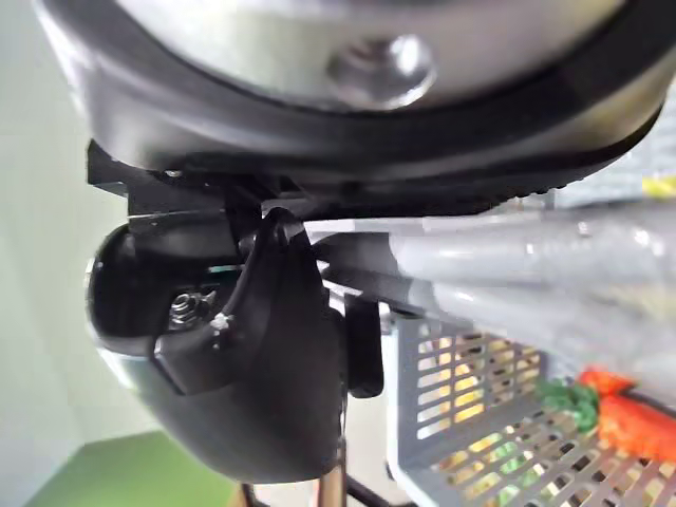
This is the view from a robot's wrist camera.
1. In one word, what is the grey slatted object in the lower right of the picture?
Basket
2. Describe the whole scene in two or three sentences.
A black and silver mechanical device fills much of the view, seen very close up, with blurry grey shapes extending to the right. Below it on the right is a grey slatted plastic basket with a bright orange-red item that has a green part beside it. A pale wall is on the left, with a green surface at the bottom.
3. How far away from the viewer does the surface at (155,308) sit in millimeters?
62 millimeters.
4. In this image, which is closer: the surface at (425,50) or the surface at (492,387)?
The surface at (425,50).
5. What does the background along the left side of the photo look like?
It is a plain, pale greenish-white wall.
